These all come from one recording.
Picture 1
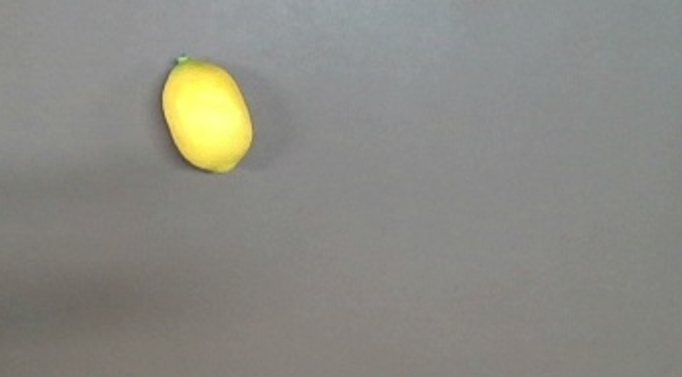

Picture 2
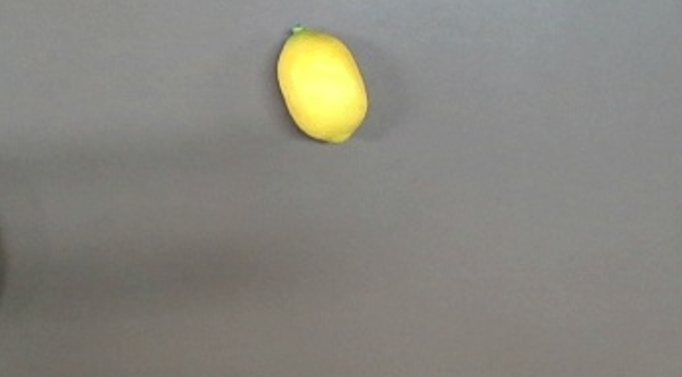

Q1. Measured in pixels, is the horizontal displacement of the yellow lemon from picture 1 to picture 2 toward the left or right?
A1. right

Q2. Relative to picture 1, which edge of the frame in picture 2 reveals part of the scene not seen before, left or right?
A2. left

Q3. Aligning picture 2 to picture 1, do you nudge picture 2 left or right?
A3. left

